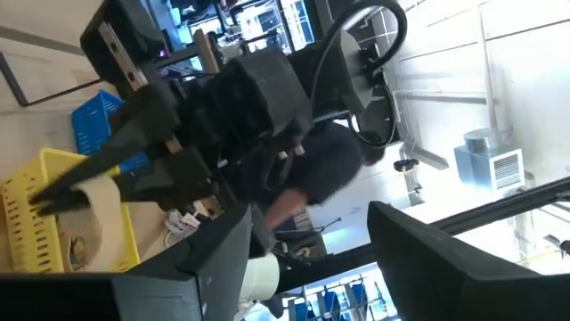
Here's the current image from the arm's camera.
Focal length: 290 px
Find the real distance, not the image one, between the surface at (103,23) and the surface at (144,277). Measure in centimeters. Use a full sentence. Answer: The distance of the surface at (103,23) from the surface at (144,277) is about 19.2 cm.
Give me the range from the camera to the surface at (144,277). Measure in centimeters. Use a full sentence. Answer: In this image, the depth of the surface at (144,277) is roughly 4.0 cm.
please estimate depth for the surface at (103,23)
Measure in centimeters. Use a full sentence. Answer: The distance from the camera to the surface at (103,23) is 17.4 cm.
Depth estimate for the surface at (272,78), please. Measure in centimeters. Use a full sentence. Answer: The surface at (272,78) sits 16.6 cm from the camera.
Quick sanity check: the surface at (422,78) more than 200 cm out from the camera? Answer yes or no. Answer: Yes.
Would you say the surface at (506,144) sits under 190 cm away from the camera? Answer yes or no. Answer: No.
